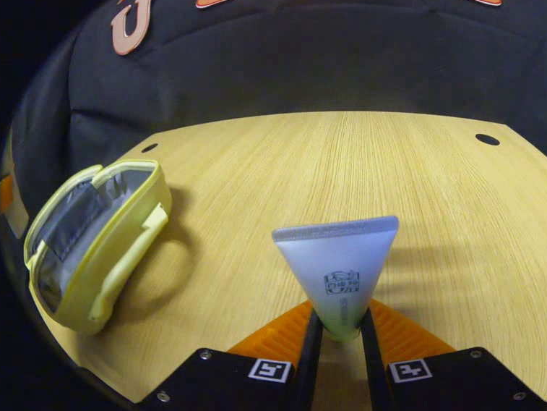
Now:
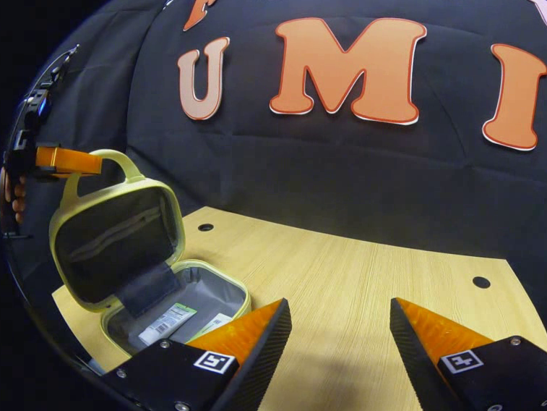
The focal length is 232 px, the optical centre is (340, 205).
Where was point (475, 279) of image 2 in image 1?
[478, 136]
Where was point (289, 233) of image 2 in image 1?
[238, 125]
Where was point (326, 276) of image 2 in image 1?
[282, 149]
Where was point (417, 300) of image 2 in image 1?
[411, 157]
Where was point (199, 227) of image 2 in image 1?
[143, 150]
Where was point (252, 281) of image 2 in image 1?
[191, 177]
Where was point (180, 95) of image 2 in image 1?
[113, 43]
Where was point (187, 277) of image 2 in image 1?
[119, 193]
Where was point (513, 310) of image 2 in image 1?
[538, 173]
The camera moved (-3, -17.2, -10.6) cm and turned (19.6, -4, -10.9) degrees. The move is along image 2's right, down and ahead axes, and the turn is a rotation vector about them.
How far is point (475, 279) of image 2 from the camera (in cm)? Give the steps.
Match in image 1: (478, 136)
Lens distortion: too large to triangulate
Estimated depth: about 49.2 cm
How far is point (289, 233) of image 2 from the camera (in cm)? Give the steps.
Match in image 1: (238, 125)
Lens distortion: too large to triangulate
Estimated depth: about 67.1 cm
